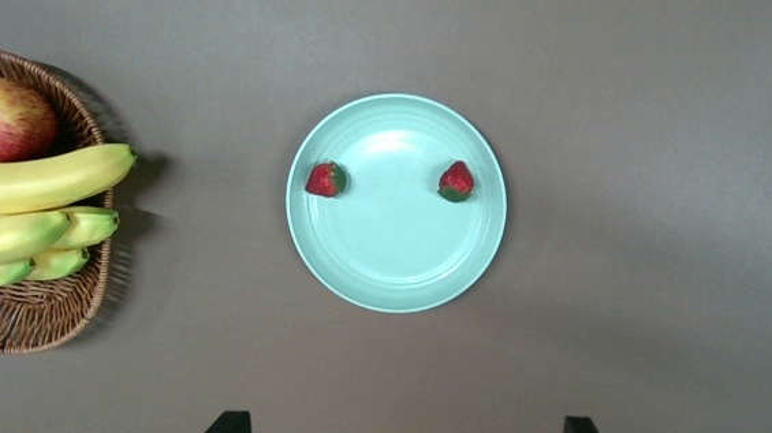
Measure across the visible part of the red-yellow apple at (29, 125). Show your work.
Real span ~ 6.0 cm
Edges: (29, 86), (29, 157)
Span in pixels = 157 - 86 = 71 px
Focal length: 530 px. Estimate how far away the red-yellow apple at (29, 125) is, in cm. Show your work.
Distance = focal length * real span / span in pixels = 530 * 6.0 / 71 = 44.8 cm
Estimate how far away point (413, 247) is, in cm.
50.5
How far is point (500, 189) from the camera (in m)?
0.472
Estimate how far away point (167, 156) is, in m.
0.498
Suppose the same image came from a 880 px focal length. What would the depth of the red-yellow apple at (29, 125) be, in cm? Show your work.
Distance = focal length * real span / span in pixels = 880 * 6.0 / 71 = 74.4 cm
